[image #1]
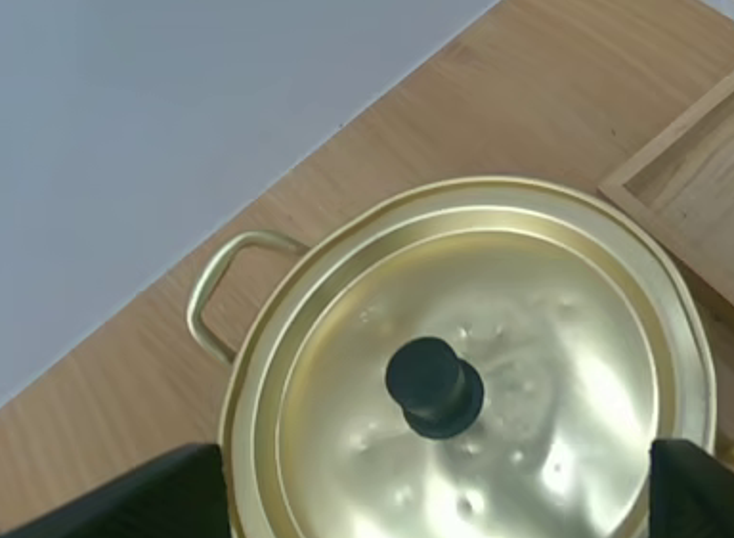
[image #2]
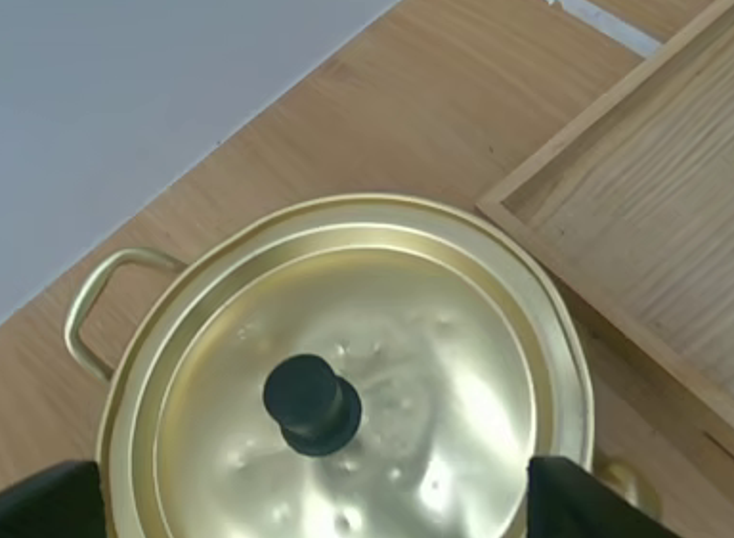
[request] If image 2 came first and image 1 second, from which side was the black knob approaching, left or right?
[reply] Left
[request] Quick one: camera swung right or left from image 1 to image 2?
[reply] Right
